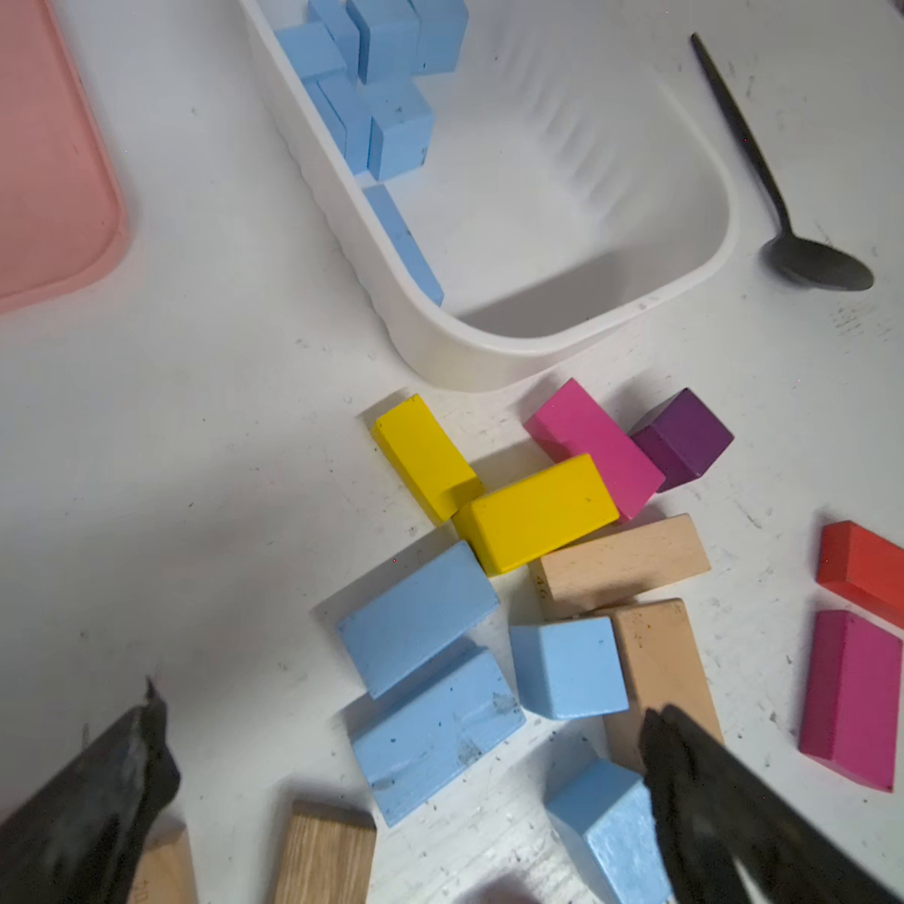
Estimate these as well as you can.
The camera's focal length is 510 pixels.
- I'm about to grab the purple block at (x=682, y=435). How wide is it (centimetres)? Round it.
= 3
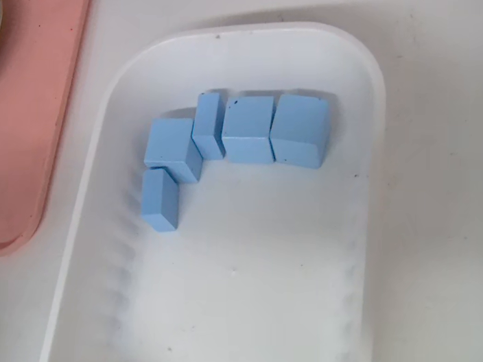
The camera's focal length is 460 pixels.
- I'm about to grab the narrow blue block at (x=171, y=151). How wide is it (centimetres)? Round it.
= 3
